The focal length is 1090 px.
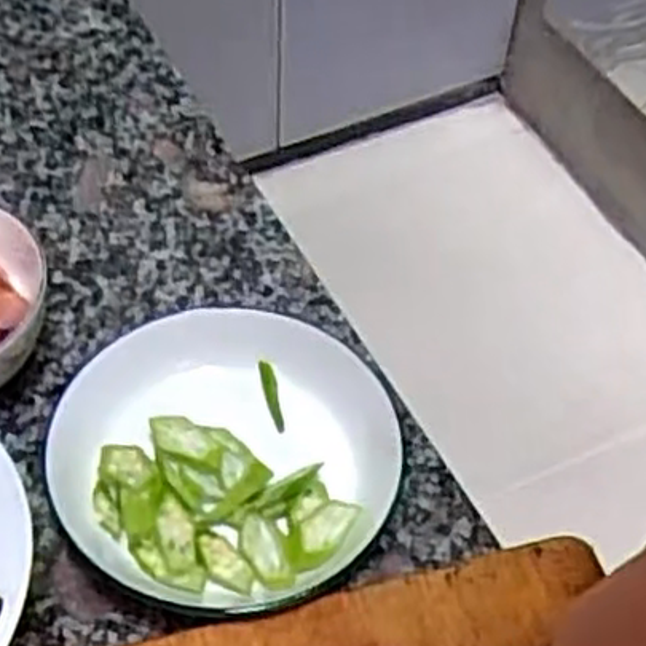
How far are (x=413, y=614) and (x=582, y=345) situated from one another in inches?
42.48

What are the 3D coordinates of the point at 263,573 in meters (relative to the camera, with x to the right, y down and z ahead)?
(-0.028, 0.119, 0.505)

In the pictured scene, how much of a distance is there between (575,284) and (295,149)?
1.574ft

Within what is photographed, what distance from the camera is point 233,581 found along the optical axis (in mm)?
507

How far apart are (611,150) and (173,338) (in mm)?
1208

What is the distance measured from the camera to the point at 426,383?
1.48m

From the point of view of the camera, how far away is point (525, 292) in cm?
158.0

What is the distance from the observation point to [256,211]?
2.210ft

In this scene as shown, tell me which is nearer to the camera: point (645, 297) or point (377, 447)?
point (377, 447)

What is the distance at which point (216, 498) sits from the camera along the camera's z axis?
526mm

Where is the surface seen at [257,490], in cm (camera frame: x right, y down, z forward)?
(-3.2, 8.2, 52.8)

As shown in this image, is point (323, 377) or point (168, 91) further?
point (168, 91)

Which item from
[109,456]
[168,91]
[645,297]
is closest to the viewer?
[109,456]

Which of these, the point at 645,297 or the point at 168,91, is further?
the point at 645,297

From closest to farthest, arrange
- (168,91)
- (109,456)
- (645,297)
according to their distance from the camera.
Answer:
1. (109,456)
2. (168,91)
3. (645,297)

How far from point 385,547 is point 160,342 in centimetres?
15.8

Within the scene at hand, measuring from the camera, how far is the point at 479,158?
1.76 metres

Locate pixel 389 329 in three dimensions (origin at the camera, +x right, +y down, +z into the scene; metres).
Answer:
(0.093, 0.011, 1.538)

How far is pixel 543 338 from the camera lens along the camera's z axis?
1522mm

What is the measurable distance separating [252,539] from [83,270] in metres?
0.22

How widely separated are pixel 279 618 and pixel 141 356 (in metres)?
0.16

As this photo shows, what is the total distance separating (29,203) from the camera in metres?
0.67

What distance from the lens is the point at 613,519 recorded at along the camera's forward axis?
1421 mm
